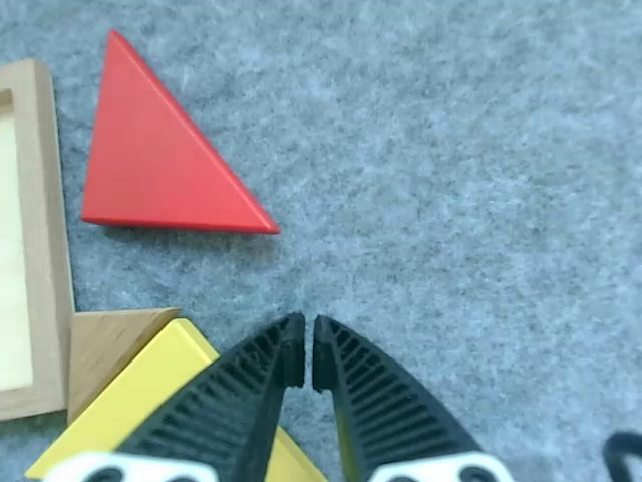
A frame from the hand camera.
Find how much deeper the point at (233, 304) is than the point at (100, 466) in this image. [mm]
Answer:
about 68 mm
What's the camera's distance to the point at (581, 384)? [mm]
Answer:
about 121 mm
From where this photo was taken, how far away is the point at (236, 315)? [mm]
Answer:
about 140 mm
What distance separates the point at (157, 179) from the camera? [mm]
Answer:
about 142 mm
